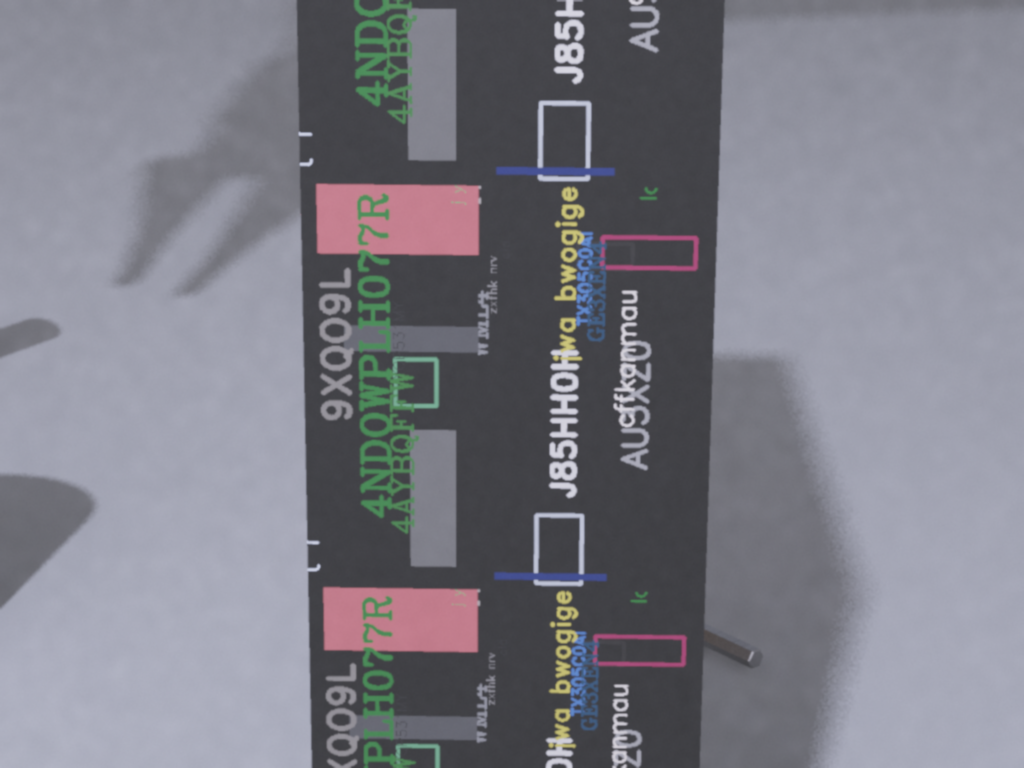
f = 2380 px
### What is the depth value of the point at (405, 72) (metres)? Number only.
0.308

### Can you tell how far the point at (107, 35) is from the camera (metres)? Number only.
1.666

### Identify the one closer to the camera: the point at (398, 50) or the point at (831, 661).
point at (398, 50)

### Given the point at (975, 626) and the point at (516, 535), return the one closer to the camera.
point at (516, 535)

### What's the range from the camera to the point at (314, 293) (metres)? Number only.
0.317

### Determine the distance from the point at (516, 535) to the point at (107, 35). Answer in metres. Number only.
1.395

